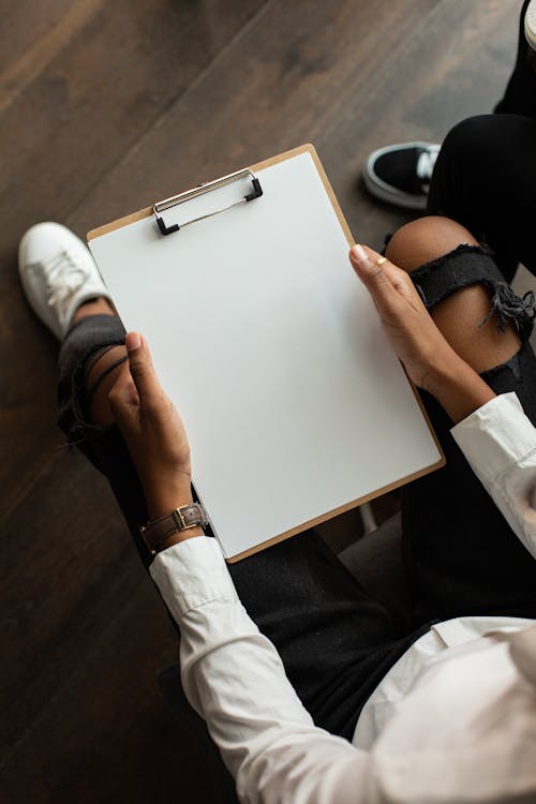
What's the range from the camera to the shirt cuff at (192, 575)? 92.2 cm
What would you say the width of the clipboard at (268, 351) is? 21.1 cm
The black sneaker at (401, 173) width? 9.4 cm
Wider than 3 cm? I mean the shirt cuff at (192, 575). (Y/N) Y
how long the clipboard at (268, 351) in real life 34.0 cm
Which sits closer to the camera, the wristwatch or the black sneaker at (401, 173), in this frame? the wristwatch
